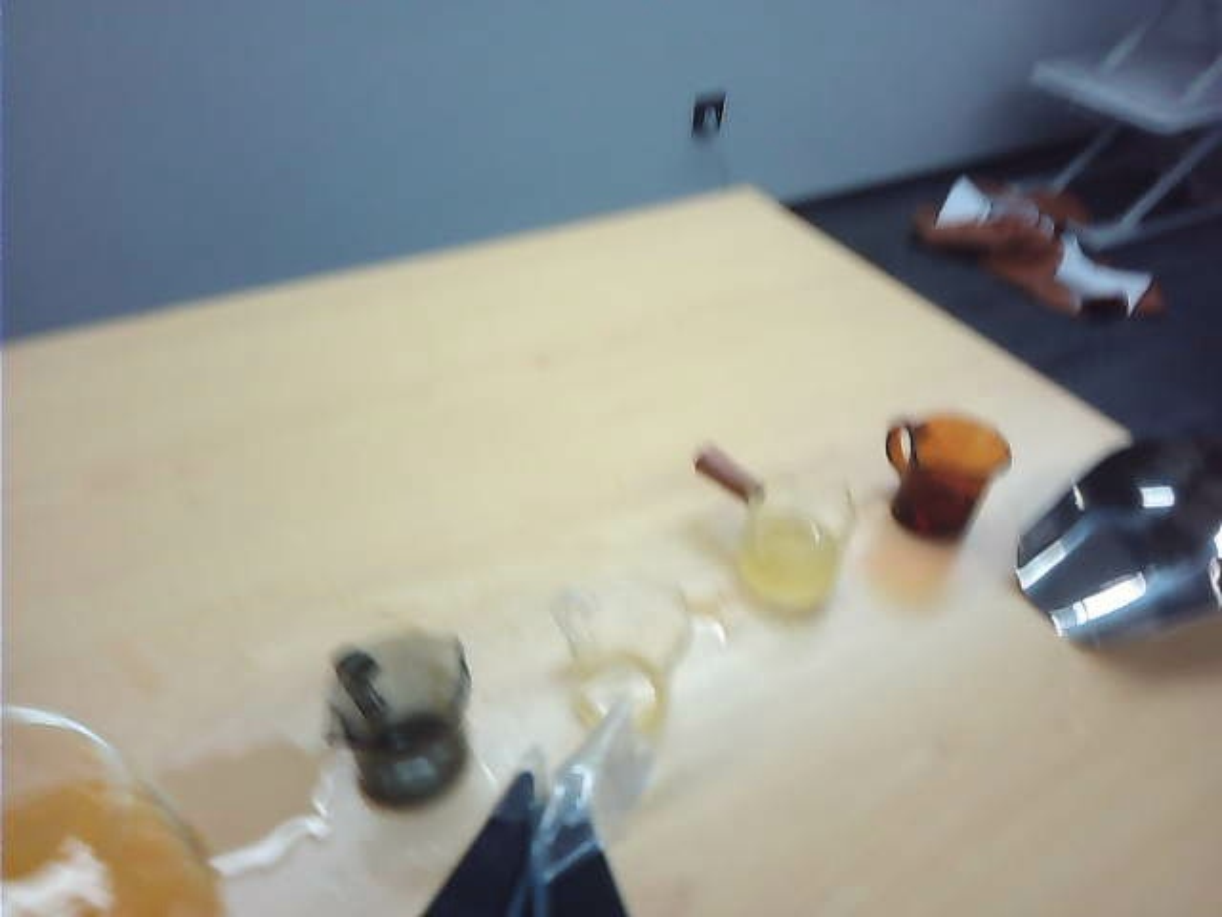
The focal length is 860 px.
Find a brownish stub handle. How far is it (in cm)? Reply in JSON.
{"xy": [715, 463], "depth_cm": 51.9}
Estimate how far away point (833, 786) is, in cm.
41.2
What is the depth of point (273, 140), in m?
1.621
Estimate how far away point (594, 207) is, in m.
2.177
